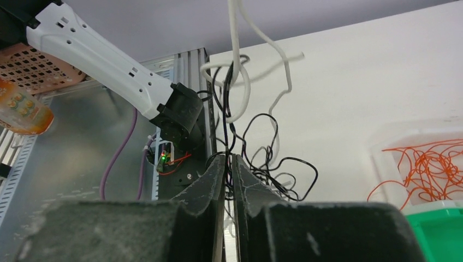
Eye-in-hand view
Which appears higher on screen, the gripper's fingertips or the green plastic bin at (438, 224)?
the gripper's fingertips
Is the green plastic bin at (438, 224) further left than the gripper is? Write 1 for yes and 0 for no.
0
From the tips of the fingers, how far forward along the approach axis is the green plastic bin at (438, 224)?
~2.4cm
